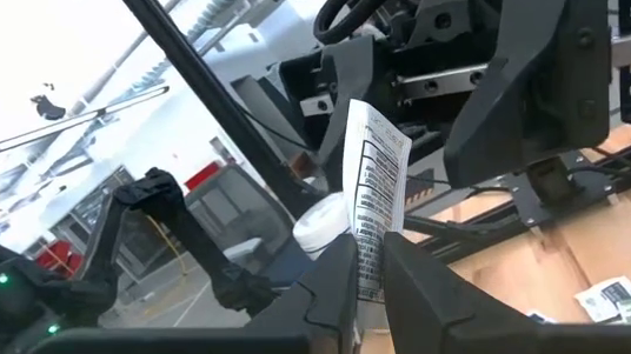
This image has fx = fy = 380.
In the actual world, the surface at (522, 134) is how far from the surface at (577, 191)?
A. 521mm
B. 1824mm
C. 278mm
D. 975mm

A. 521mm

In the actual world, the surface at (146, 64) is how far from the surface at (212, 52)?
A. 1856mm
B. 1019mm

B. 1019mm

In the actual world, the surface at (526, 94) is how far from the surface at (197, 137)?
A. 1405mm
B. 742mm
C. 2659mm
D. 5033mm

D. 5033mm

Is the camera closer to the surface at (146, 64) than to the surface at (577, 191)?
A. No
B. Yes

A. No

Distance of the surface at (542, 166) from the lens?
A. 1151mm
B. 542mm

B. 542mm

Given the surface at (522, 134) and the surface at (197, 137), return the one closer to the camera.
A. the surface at (197, 137)
B. the surface at (522, 134)

B. the surface at (522, 134)

Is the surface at (212, 52) farther from the camera than the surface at (526, 94), or is it the other way around?
A. the surface at (212, 52)
B. the surface at (526, 94)

A. the surface at (212, 52)

